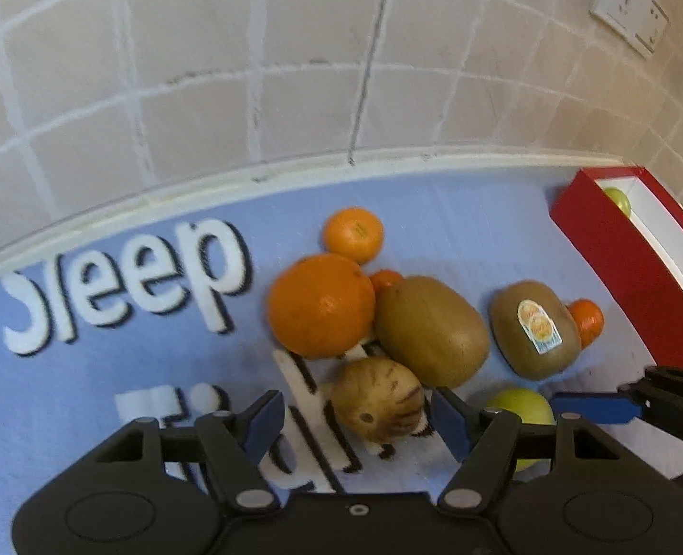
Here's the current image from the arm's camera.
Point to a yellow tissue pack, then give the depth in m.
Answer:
Not in the image.
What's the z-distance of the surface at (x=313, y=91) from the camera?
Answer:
Roughly 0.210 meters.
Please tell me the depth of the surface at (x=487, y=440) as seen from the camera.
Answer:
Roughly 0.079 meters.
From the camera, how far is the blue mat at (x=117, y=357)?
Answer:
Roughly 0.172 meters.
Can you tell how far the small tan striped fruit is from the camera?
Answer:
Roughly 0.153 meters.
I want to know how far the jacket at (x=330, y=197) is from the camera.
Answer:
Not in this picture.
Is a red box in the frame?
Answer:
Yes.
